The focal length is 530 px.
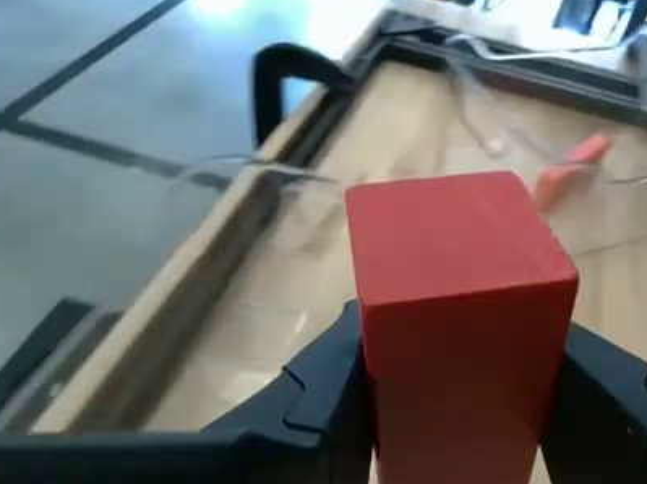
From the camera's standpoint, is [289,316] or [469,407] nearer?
[469,407]

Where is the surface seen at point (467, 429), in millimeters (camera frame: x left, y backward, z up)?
(-24, -84, -31)

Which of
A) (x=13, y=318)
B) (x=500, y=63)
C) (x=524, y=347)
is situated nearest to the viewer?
(x=524, y=347)

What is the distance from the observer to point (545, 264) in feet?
0.22

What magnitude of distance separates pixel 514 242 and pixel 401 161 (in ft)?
1.27

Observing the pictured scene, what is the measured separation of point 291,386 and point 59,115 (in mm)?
1941

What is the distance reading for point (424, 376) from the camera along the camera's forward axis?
75 mm

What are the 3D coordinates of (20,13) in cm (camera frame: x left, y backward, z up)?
(118.3, -224.7, 90.4)

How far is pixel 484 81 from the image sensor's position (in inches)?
21.42

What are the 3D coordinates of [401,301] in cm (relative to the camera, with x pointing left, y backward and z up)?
(-1.0, -6.7, -0.8)

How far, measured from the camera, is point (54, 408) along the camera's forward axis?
28.0 cm

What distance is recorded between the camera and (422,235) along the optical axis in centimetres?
7.7

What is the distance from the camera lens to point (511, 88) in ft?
1.76

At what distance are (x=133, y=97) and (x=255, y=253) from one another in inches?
66.07

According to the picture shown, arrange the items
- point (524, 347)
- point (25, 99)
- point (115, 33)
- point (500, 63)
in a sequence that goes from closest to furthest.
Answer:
point (524, 347), point (500, 63), point (25, 99), point (115, 33)

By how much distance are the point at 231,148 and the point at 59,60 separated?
0.81 metres

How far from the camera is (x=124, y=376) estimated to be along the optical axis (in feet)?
0.96

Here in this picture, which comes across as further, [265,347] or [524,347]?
[265,347]

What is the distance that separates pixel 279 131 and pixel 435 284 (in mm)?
388

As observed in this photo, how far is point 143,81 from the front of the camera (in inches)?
76.52

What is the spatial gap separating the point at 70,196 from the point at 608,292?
1.48 meters

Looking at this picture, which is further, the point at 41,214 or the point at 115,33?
the point at 115,33

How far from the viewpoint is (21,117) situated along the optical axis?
1.76m
